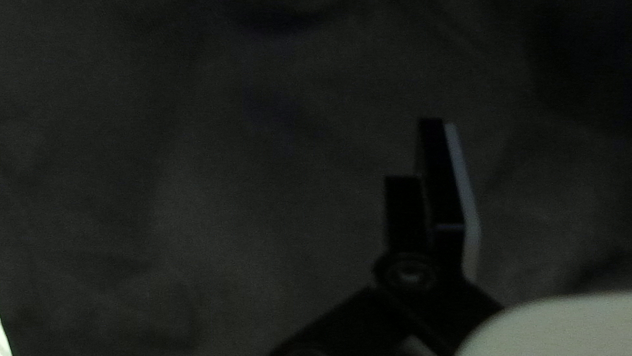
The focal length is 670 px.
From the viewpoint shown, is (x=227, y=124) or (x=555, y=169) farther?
(x=227, y=124)

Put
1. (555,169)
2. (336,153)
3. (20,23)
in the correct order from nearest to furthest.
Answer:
(555,169)
(336,153)
(20,23)

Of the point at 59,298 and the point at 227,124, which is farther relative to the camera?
the point at 59,298

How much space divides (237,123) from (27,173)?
11.7cm

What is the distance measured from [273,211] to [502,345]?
0.17 meters

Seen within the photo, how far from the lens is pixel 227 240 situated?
25.9cm

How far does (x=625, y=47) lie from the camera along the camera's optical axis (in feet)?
0.56

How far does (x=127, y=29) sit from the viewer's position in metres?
0.25

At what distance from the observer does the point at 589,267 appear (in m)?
0.20

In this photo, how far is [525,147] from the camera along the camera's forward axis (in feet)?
0.63

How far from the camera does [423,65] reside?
197 millimetres

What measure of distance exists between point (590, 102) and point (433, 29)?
49mm

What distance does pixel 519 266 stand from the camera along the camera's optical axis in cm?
20.8

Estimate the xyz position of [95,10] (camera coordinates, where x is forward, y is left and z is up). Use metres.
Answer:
(0.251, 0.081, 0.062)

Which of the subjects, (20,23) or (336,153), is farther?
(20,23)

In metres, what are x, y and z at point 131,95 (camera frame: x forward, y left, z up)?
(0.258, 0.070, 0.032)

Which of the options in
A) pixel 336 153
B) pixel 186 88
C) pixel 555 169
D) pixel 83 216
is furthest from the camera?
pixel 83 216

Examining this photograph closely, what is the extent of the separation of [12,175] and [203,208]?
10.4cm

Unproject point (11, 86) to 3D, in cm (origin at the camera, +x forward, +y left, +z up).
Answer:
(28.7, 12.7, 3.8)

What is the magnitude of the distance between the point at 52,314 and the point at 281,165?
0.16 metres

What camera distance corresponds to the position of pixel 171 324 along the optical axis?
0.29 meters

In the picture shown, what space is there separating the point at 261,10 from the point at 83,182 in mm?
118

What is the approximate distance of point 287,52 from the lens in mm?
218
